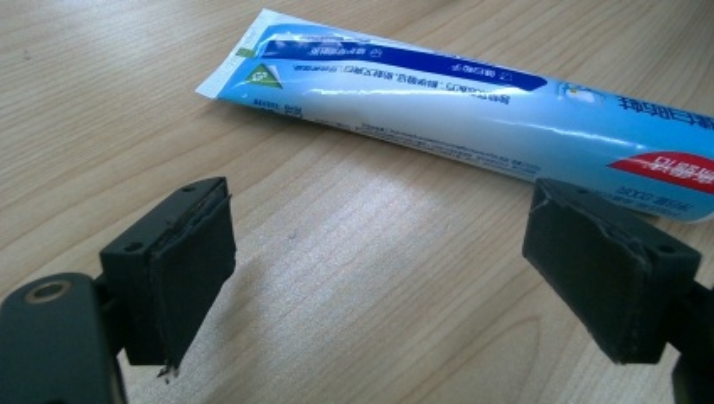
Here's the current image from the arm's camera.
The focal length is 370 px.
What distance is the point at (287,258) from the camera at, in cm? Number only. 12.4
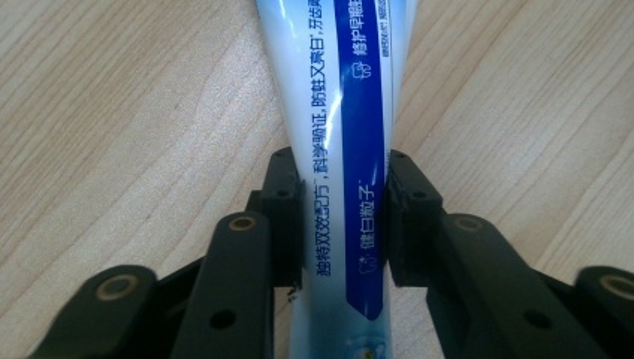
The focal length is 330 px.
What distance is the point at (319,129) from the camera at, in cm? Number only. 8.6
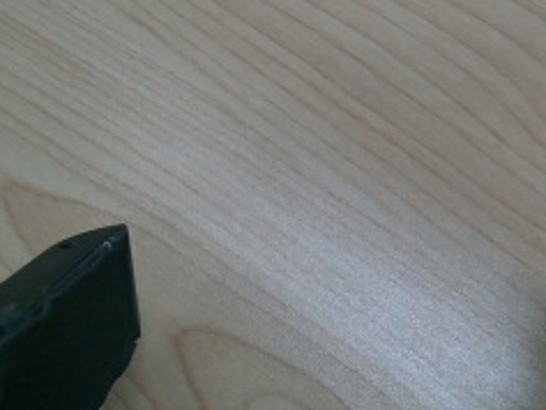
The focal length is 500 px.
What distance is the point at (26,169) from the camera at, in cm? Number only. 13.0
